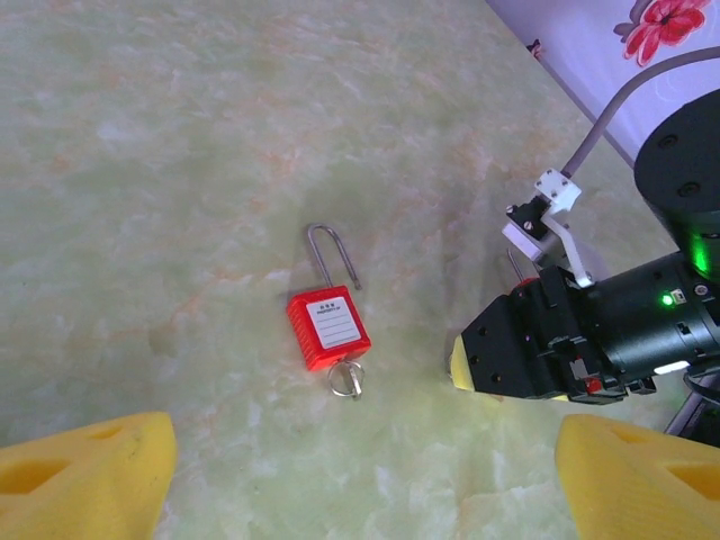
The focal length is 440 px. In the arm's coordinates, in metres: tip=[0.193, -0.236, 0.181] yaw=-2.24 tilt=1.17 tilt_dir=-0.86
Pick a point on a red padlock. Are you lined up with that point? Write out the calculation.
Red padlock: pixel (329, 326)
Spot straight below the gripper: (228, 501)
Error right in the picture ≈ 0.038 m
Error up in the picture ≈ 0.097 m
Picture right, in the arm's axes = (cos(yaw), sin(yaw)) = (cos(-2.24), sin(-2.24)) = (-0.620, -0.784)
Picture up, in the arm's axes = (-sin(yaw), cos(yaw)) = (0.784, -0.620)
Move = error right × picture right + error up × picture up = 0.038 × (-0.620, -0.784) + 0.097 × (0.784, -0.620) = (0.052, -0.090) m
Goal = tip + move = (0.193, -0.236) + (0.052, -0.090) = (0.245, -0.326) m
Length of the move = √(0.052² + (-0.090)²) = 0.104 m
Lined up (within 0.02 m)? 0.104 ≥ 0.02, so no
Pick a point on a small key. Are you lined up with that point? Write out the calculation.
Small key: pixel (356, 381)
Spot straight below the gripper: (228, 501)
Error right in the picture ≈ 0.058 m
Error up in the picture ≈ 0.067 m
Picture right, in the arm's axes = (cos(yaw), sin(yaw)) = (cos(-2.24), sin(-2.24)) = (-0.620, -0.784)
Picture up, in the arm's axes = (-sin(yaw), cos(yaw)) = (0.784, -0.620)
Move = error right × picture right + error up × picture up = 0.058 × (-0.620, -0.784) + 0.067 × (0.784, -0.620) = (0.017, -0.087) m
Goal = tip + move = (0.193, -0.236) + (0.017, -0.087) = (0.210, -0.323) m
Length of the move = √(0.017² + (-0.087)²) = 0.089 m
Lined up (within 0.02 m)? 0.089 ≥ 0.02, so no
